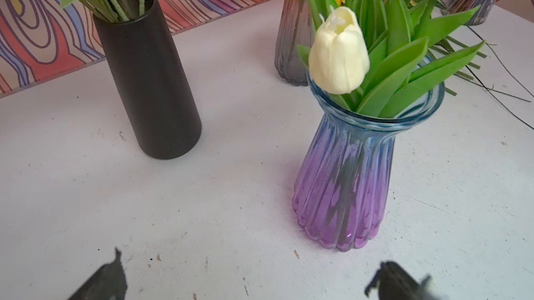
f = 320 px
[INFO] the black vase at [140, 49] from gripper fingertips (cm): 29.3
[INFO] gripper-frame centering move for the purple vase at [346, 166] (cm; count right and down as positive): 8.8, 8.4
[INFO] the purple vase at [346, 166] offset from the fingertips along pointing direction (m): 0.163
